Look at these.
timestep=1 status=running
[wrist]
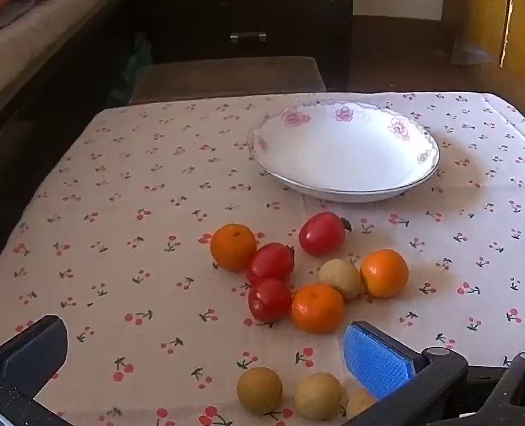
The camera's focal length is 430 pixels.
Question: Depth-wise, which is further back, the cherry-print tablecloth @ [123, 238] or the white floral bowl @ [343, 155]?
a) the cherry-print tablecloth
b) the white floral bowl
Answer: b

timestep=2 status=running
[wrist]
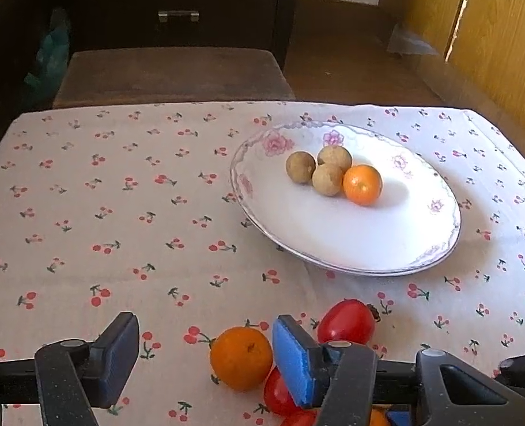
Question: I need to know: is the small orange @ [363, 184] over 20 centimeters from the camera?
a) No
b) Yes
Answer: b

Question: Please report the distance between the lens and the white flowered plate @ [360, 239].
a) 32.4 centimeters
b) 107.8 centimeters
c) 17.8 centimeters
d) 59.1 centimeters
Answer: a

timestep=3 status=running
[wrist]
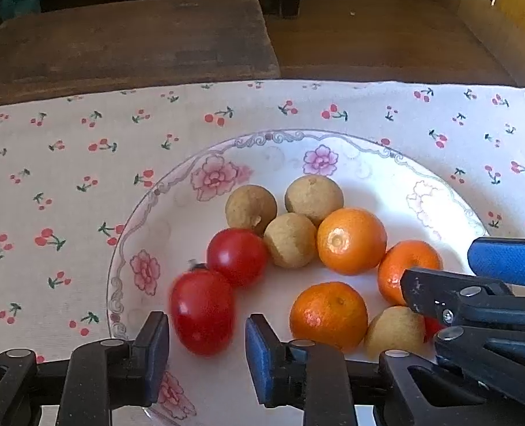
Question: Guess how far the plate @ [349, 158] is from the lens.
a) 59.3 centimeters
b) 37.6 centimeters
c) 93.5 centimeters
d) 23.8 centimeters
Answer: d

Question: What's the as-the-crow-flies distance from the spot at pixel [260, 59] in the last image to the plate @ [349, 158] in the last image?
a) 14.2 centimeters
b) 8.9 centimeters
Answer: a

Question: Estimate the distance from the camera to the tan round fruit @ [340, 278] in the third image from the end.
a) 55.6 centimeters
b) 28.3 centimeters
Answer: b

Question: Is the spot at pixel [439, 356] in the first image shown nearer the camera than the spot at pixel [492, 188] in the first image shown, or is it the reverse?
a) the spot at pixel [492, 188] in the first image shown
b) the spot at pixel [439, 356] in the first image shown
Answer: b

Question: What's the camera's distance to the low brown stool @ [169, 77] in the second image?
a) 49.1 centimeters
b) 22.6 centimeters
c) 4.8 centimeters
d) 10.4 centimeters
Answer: a

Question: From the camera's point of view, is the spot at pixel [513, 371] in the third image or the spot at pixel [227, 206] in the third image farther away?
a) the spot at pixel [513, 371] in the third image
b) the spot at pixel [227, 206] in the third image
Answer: b

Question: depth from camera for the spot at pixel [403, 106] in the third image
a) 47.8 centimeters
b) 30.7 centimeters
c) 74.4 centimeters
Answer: b

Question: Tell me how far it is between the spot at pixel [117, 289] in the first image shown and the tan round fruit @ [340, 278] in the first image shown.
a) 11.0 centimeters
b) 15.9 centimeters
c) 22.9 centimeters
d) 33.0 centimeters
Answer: b

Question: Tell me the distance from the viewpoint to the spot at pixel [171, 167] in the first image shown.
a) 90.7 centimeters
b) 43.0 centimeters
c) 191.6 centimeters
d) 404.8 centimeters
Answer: b

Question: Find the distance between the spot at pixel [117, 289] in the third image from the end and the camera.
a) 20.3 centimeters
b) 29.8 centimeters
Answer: b

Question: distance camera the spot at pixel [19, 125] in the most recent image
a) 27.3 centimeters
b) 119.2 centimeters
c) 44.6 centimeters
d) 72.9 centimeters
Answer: a

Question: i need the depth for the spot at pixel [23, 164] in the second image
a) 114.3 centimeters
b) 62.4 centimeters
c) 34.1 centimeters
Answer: c

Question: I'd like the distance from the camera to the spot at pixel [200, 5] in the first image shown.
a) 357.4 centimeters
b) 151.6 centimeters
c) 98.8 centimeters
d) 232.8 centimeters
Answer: c

